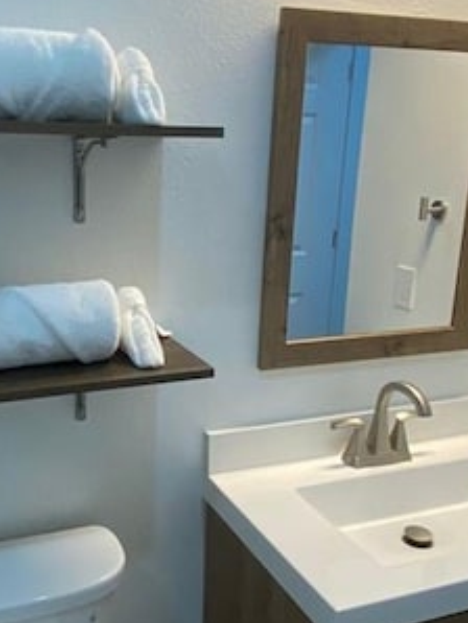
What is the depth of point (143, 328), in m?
1.242
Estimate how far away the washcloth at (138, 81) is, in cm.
115.4
